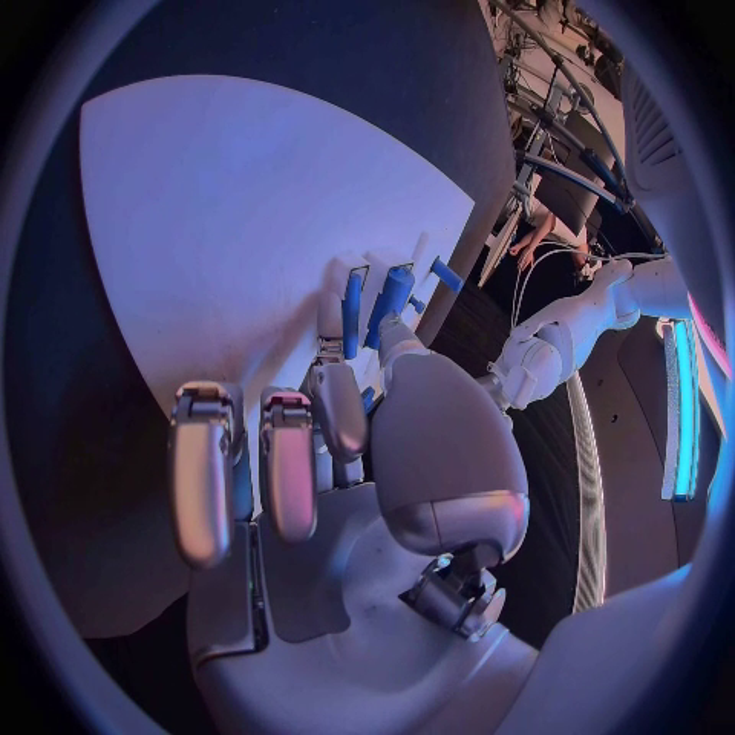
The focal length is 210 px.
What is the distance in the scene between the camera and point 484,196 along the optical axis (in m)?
0.285

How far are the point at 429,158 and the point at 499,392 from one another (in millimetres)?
294

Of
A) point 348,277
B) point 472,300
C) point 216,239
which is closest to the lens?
point 216,239

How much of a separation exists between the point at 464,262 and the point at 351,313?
42.7 cm

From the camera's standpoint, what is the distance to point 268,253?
8.4 centimetres

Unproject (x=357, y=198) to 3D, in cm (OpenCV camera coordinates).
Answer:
(-0.2, -7.8, 10.5)

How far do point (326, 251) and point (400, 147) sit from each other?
7.4 centimetres

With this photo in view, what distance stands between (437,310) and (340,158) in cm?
43.5

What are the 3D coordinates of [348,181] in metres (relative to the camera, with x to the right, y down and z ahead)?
(-0.007, -0.079, 0.093)

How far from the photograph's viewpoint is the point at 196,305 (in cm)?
6.8

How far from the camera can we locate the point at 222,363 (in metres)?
0.096

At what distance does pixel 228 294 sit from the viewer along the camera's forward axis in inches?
3.11

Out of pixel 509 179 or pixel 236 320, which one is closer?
pixel 236 320

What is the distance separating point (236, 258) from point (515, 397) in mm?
359

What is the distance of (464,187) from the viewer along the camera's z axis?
0.673ft

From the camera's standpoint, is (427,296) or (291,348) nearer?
(291,348)

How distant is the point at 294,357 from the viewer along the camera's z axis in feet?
0.480

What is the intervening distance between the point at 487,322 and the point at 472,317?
167mm

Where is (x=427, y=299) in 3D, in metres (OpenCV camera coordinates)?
(0.109, -0.088, 0.322)

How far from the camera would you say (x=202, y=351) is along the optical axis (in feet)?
0.267

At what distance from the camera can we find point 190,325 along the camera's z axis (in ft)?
0.230

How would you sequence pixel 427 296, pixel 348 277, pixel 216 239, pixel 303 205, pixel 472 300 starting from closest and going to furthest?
pixel 216 239, pixel 303 205, pixel 348 277, pixel 427 296, pixel 472 300

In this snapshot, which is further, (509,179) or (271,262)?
(509,179)
